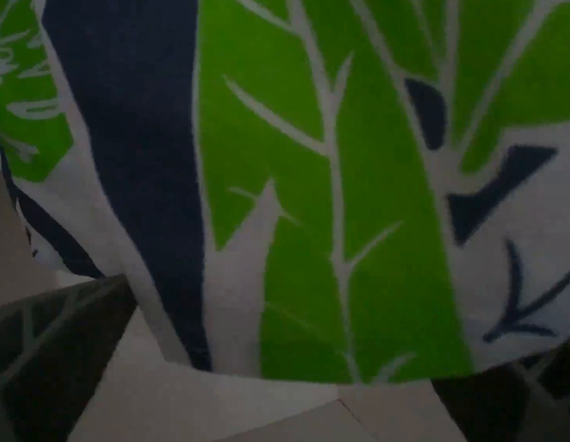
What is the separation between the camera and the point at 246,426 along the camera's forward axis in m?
0.481

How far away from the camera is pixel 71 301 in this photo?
3.36 inches

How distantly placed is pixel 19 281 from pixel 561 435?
0.473 meters

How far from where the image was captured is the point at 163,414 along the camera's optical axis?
0.448 metres

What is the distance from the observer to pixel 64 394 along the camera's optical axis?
0.078 metres

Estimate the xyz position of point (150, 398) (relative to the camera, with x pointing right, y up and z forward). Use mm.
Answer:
(-156, -211, 442)

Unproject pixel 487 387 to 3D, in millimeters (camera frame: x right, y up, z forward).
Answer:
(42, -35, 77)

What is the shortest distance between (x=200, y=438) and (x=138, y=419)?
80 mm

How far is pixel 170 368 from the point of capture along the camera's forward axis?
44.6 cm

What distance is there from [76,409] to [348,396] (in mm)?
459

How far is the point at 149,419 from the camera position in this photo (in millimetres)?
443

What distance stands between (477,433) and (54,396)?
0.091 meters

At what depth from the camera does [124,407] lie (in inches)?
17.08

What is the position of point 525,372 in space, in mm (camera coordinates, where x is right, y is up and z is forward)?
(44, -28, 67)

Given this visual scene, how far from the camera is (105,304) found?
9.1cm

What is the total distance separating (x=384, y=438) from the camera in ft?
1.328
